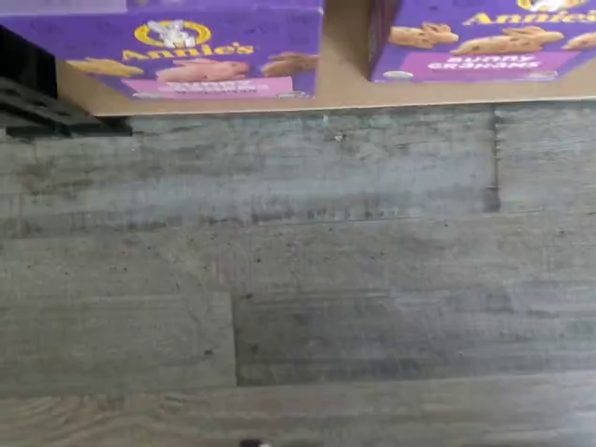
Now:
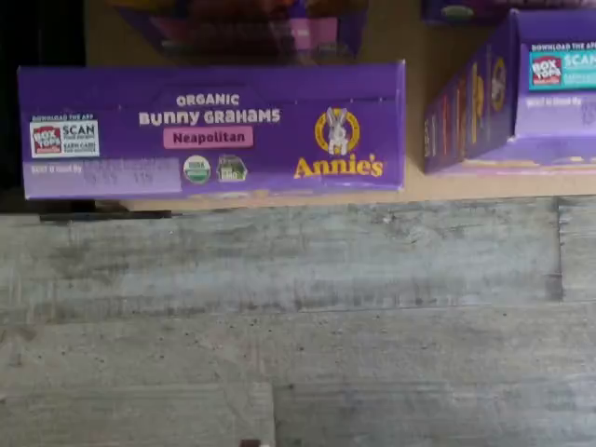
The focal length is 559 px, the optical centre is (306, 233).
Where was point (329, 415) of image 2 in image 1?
[284, 322]
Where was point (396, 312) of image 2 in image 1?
[347, 225]
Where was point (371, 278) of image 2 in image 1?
[323, 193]
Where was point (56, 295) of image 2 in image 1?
[22, 210]
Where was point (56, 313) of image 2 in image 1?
[21, 228]
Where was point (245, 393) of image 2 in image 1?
[205, 302]
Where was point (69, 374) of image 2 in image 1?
[34, 287]
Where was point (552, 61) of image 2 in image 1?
out of view
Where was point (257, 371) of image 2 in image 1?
[216, 281]
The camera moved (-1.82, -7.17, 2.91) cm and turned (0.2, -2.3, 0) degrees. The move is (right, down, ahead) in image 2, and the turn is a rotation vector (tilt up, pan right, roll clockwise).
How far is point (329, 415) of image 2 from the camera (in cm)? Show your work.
In image 1: (284, 322)
Lens distortion: small
With the camera's turn undone = (284, 322) rotated by (-0.2, 2.3, 0) degrees = (306, 324)
Parallax in y = 324 − 415 = -91 px
Pixels from centre = 324 − 233 = 91 px
Depth = (focal length × move down − pixels from centre × move ahead) / parallax = (559 × (-7.17) − 91 × 2.91) / (-91) = (-4008.03 − 264.81) / (-91) = -4272.84 / (-91) = 47.0 cm
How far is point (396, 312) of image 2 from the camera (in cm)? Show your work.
In image 1: (347, 225)
Lens distortion: small
With the camera's turn undone = (347, 225) rotated by (-0.2, 2.3, 0) degrees = (370, 227)
Parallax in y = 227 − 312 = -85 px
Pixels from centre = 227 − 233 = -6 px
Depth = (focal length × move down − pixels from centre × move ahead) / parallax = (559 × (-7.17) − (-6) × 2.91) / (-85) = (-4008.03 − (-17.46)) / (-85) = -3990.57 / (-85) = 46.9 cm
